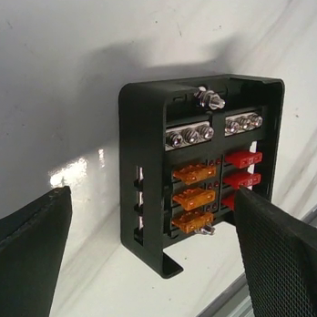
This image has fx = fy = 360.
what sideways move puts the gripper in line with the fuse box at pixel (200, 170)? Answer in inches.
right by 1.0 in
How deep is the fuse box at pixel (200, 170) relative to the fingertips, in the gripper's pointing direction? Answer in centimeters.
~1.2 cm
